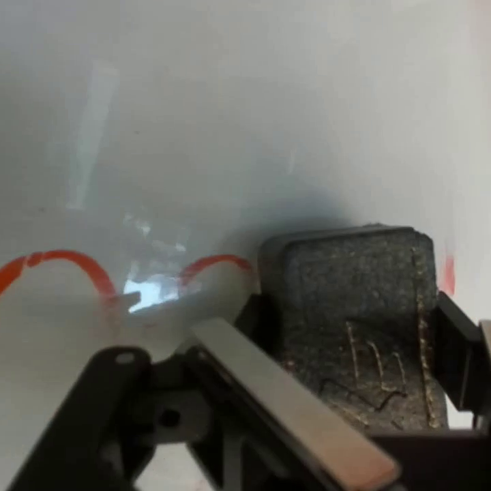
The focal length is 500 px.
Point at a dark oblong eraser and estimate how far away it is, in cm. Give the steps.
Location: (349, 277)
Opposite edges: (268, 337), (431, 324)
Apparent size = √((431 − 268)² + (337 − 324)²) = 164 px
Physical size ≈ 4.5 cm
Distance = focal length × physical size ÷ apparent size = 500 × 4.5 ÷ 164 = 13.7 cm
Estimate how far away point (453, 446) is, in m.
0.09
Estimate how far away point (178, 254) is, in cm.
14.8
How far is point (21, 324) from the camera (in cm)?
13.0
